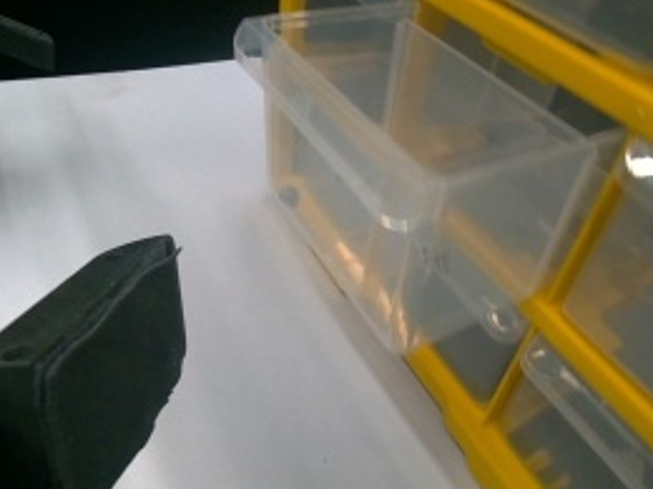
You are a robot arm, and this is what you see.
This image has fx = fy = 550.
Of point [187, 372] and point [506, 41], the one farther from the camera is point [187, 372].
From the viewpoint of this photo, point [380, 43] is 27.4 centimetres away.
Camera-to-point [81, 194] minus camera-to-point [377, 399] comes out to 11.1 centimetres.
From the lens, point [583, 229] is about 19.4 centimetres away.
